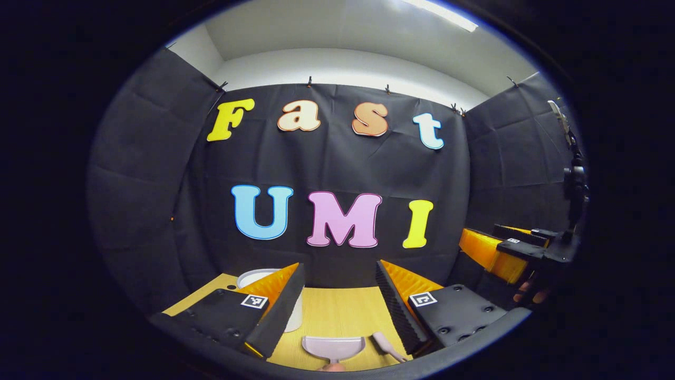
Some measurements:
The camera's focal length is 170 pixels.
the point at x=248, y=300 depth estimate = 6.0cm
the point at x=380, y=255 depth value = 59.9cm
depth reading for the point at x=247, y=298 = 6.1cm
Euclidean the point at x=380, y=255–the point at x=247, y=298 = 61.8cm
